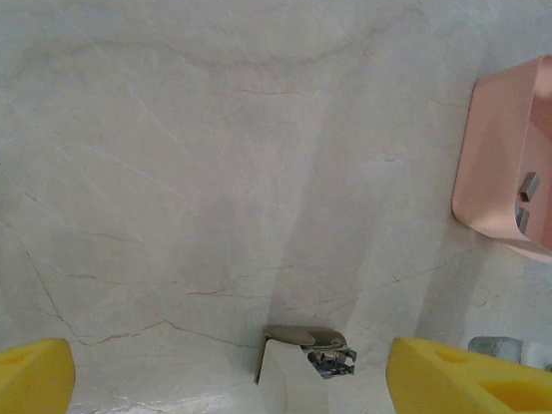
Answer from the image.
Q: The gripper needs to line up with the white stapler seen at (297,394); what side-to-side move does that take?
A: 2.3 centimetres to the right
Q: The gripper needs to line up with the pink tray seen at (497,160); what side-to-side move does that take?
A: 18.6 centimetres to the right
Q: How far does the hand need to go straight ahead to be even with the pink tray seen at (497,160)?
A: 18.7 centimetres
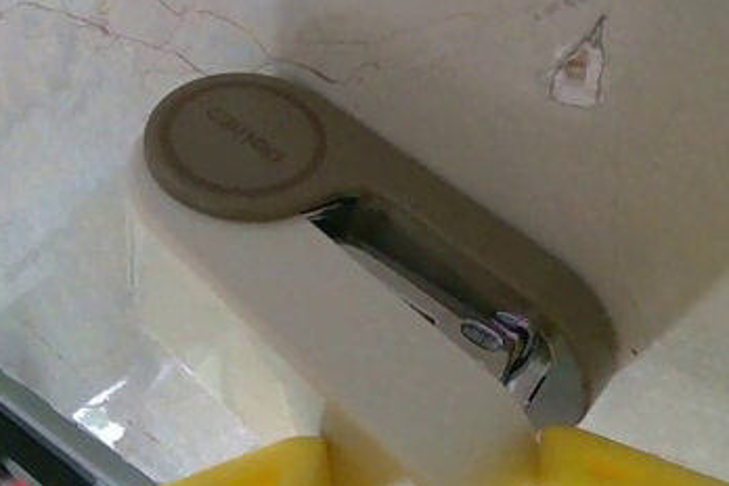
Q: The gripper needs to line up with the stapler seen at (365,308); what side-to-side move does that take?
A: 0.7 centimetres to the left
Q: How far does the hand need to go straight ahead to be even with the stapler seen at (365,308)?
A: 0.9 centimetres
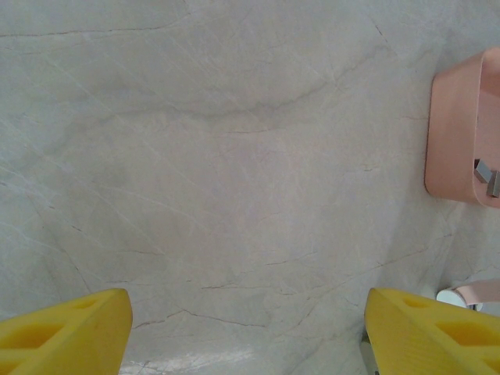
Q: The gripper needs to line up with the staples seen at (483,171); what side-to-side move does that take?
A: 23.8 centimetres to the right
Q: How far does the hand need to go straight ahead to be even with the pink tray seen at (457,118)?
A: 18.0 centimetres
